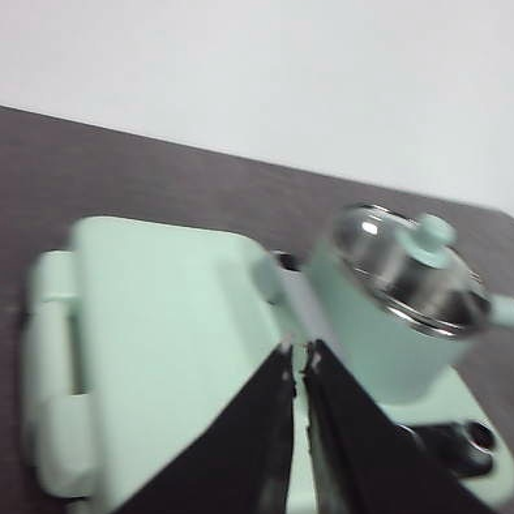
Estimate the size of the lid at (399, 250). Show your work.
True size: about 15.1 cm
Opposite edges: (352, 206), (481, 327)
Size in pixels = sqrt((481 - 352)^2 + (327 - 206)^2) = 177 px
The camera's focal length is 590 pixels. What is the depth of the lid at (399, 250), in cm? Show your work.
Distance from the camera = focal length * true size / size in pixels = 590 * 15.1 / 177 = 50.3 cm
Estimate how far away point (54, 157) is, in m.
0.661
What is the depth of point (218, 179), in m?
0.783
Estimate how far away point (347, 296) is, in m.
0.449
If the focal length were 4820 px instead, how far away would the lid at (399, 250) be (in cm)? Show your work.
Distance from the camera = focal length * true size / size in pixels = 4820 * 15.1 / 177 = 411.2 cm
